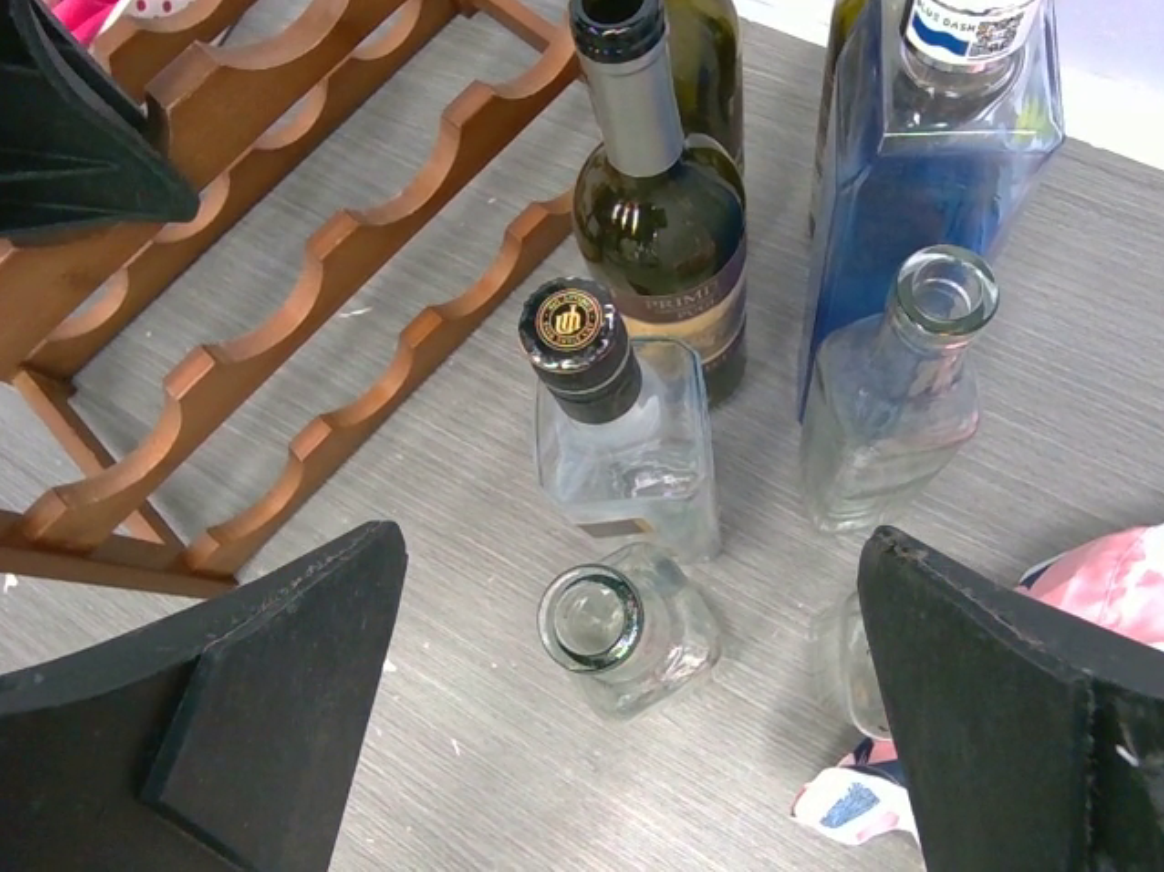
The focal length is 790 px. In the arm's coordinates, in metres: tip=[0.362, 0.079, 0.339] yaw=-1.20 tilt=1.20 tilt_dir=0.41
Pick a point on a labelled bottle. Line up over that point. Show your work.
Labelled bottle: pixel (624, 435)
Going straight down, the gripper lands at: (656, 593)
Gap right in the image ≈ -0.013 m
Gap up in the image ≈ 0.060 m
Image right, in the arm's axes = (cos(yaw), sin(yaw)) = (cos(-1.20), sin(-1.20)) = (0.362, -0.932)
Image up, in the arm's axes = (-sin(yaw), cos(yaw)) = (0.932, 0.362)
Move = gap right × image right + gap up × image up = -0.013 × (0.362, -0.932) + 0.060 × (0.932, 0.362) = (0.051, 0.034) m
New position = tip + move = (0.362, 0.079) + (0.051, 0.034) = (0.413, 0.113) m
Length of the move = √(0.051² + 0.034²) = 0.061 m
Lined up to begin with (within 0.02 m)? 0.061 ≥ 0.02, so no
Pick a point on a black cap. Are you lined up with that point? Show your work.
Black cap: pixel (577, 347)
Going straight down, the gripper lands at: (656, 593)
Gap right in the image ≈ -0.018 m
Gap up in the image ≈ 0.062 m
Image right, in the arm's axes = (cos(yaw), sin(yaw)) = (cos(-1.20), sin(-1.20)) = (0.362, -0.932)
Image up, in the arm's axes = (-sin(yaw), cos(yaw)) = (0.932, 0.362)
Move = gap right × image right + gap up × image up = -0.018 × (0.362, -0.932) + 0.062 × (0.932, 0.362) = (0.051, 0.039) m
New position = tip + move = (0.362, 0.079) + (0.051, 0.039) = (0.413, 0.118) m
Length of the move = √(0.051² + 0.039²) = 0.064 m
Lined up (within 0.02 m)? 0.064 ≥ 0.02, so no
